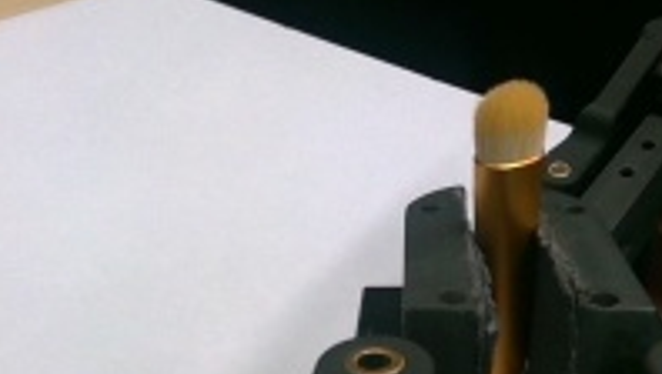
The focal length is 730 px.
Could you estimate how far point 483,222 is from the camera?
9.3 cm

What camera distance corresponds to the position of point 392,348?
7.1 cm

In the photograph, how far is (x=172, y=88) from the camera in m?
0.455

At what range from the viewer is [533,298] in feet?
0.308

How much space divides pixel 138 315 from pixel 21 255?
6.0 cm

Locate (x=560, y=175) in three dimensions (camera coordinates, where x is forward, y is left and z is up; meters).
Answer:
(0.157, -0.051, 0.003)

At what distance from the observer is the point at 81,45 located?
19.07 inches

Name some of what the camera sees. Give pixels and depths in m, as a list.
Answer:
- makeup brush (509,195): 0.090 m

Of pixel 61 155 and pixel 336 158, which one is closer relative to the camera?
pixel 61 155

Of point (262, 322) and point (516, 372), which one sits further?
point (262, 322)

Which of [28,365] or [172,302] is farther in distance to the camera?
[172,302]

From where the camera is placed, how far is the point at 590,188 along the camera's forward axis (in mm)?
152

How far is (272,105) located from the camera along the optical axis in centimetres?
45.6

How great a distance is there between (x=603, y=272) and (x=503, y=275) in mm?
16

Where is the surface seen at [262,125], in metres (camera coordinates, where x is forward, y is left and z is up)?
(0.436, 0.038, 0.036)

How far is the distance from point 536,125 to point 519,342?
0.030m

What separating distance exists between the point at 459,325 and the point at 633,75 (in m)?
0.119

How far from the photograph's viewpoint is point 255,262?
0.333 m
